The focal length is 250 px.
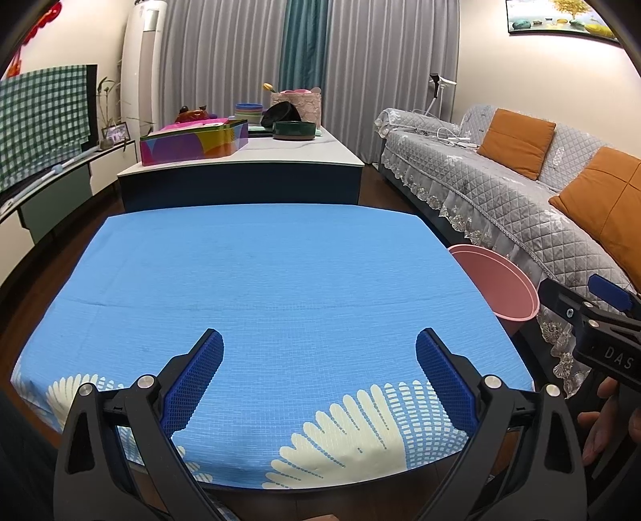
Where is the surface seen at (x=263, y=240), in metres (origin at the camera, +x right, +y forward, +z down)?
(-0.096, 0.402, -0.036)

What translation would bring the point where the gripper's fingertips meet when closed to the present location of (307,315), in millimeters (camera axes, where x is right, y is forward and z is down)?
(-15, 149, 27)

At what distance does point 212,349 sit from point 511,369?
0.32m

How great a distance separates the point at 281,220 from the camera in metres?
0.46

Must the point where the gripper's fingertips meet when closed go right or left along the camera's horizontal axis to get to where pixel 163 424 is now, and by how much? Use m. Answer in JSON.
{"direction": "left", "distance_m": 0.048}

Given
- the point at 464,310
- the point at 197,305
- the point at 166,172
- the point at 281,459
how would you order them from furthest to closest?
the point at 166,172 → the point at 464,310 → the point at 197,305 → the point at 281,459

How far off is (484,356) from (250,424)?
0.27 metres

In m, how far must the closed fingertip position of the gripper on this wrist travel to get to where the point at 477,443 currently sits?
0.10

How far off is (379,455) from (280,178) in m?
0.49

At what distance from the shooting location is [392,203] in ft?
4.80

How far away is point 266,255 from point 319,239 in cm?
9.6

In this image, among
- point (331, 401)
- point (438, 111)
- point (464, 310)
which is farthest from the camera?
point (438, 111)

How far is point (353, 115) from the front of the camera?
79.27 inches

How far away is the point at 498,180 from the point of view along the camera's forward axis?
0.66 m

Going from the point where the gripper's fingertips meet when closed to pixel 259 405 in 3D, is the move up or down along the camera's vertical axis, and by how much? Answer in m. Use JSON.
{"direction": "down", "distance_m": 0.092}

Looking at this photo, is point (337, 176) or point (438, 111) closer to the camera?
point (337, 176)

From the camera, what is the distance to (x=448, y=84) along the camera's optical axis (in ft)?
5.38

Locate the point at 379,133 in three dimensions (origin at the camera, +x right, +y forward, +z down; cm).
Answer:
(44.5, 166.4, -97.3)

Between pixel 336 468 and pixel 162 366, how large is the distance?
0.626 feet

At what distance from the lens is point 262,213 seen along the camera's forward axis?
0.48 m

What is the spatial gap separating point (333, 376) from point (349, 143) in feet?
7.68

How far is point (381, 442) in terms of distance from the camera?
163mm

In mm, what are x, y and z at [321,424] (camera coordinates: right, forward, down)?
(0, 177, 138)

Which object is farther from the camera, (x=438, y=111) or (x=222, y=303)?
(x=438, y=111)

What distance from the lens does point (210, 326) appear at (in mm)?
252

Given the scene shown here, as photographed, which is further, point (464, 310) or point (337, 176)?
point (337, 176)

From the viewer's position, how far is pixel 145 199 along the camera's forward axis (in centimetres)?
47.0
